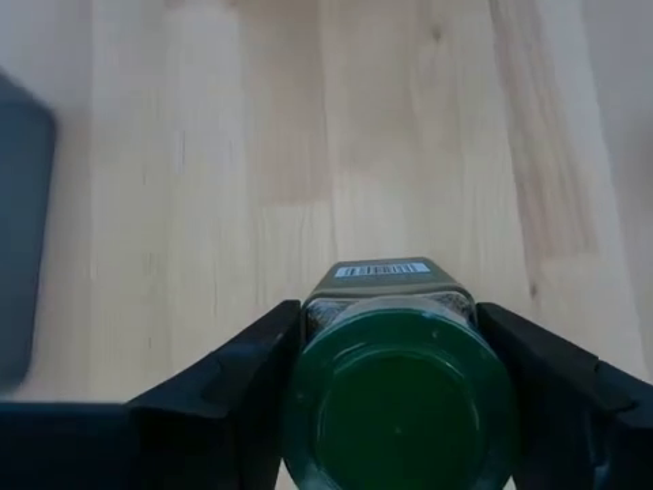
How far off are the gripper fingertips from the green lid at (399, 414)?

Approximately 3.6 cm.

